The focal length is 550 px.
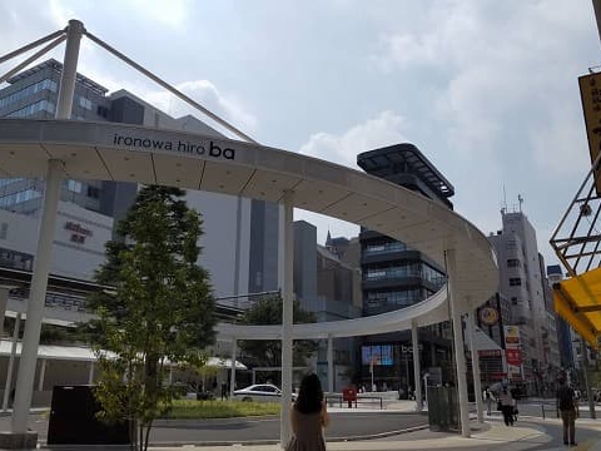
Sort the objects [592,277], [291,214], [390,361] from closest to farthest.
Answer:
[592,277] → [291,214] → [390,361]

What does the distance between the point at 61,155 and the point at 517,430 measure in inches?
627

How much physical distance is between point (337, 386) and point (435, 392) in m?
53.3

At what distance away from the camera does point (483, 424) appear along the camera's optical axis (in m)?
20.6

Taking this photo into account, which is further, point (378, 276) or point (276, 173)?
point (378, 276)

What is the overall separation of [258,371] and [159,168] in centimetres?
4643

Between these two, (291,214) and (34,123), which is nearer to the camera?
(34,123)

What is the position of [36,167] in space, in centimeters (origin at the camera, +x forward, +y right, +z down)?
(1221, -580, -128)

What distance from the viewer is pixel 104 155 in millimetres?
11626

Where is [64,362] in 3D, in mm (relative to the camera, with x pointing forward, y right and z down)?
(38504, -16395, 9529)

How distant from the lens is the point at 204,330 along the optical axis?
28.7 metres

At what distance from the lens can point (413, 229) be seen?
50.6ft

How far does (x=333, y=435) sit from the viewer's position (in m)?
15.7

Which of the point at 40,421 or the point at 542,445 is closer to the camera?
the point at 542,445

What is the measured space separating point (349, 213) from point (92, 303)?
1600 cm

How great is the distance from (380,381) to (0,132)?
63.8 metres

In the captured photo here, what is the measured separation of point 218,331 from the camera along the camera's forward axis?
1441 inches

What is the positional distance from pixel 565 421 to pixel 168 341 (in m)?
10.6

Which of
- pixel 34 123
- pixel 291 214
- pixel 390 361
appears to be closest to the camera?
pixel 34 123

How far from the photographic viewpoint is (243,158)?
39.3 ft

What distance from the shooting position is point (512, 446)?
13.3 metres

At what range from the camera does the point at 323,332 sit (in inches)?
1513

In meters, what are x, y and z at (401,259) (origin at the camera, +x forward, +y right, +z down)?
(71.42, 13.09, 4.47)
